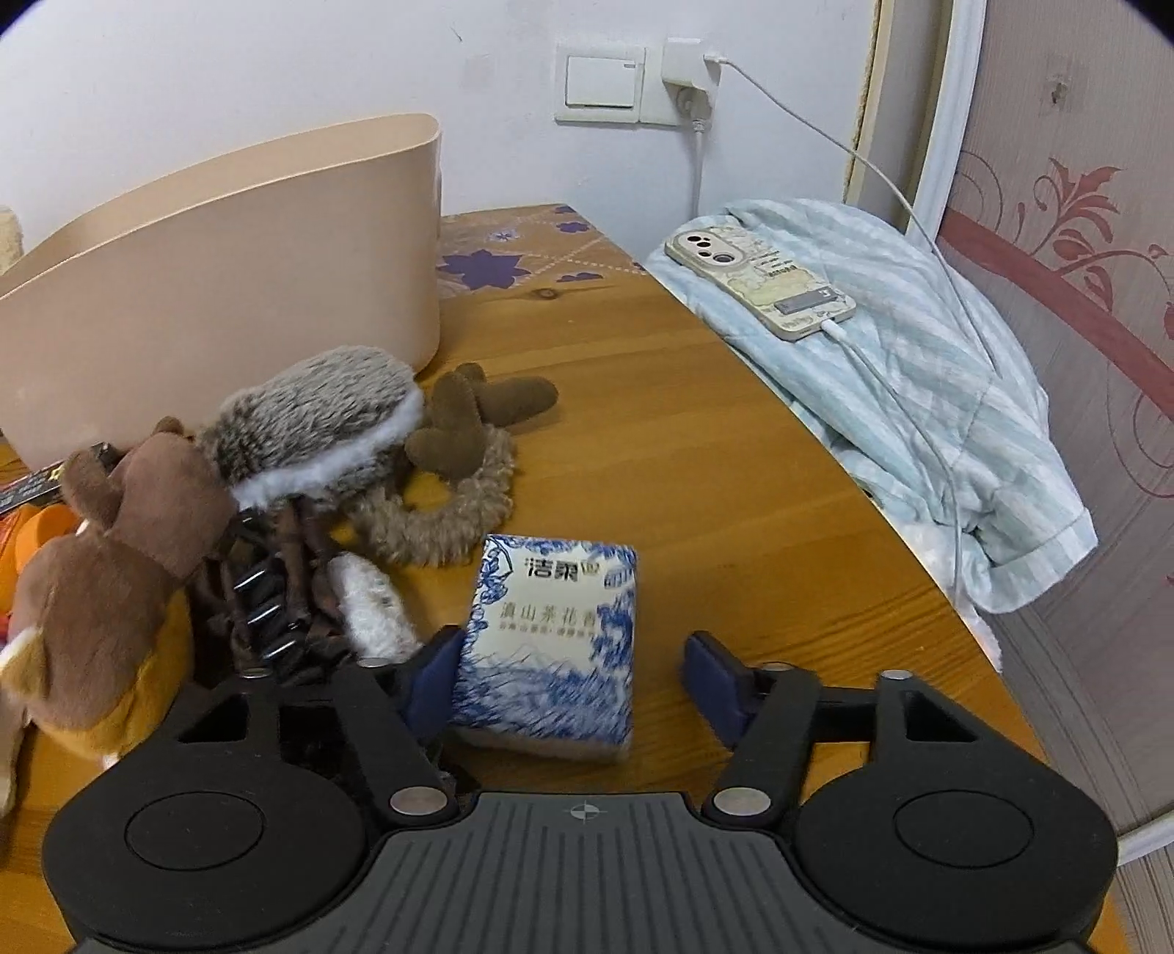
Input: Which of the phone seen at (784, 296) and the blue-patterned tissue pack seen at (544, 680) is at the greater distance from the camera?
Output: the phone
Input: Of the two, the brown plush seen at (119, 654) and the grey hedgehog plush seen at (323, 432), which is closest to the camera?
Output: Looks like the brown plush.
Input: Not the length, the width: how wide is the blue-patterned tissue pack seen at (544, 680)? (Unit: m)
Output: Best guess: 0.039 m.
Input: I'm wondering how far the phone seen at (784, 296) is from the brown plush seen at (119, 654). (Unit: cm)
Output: Best guess: 42.4 cm.
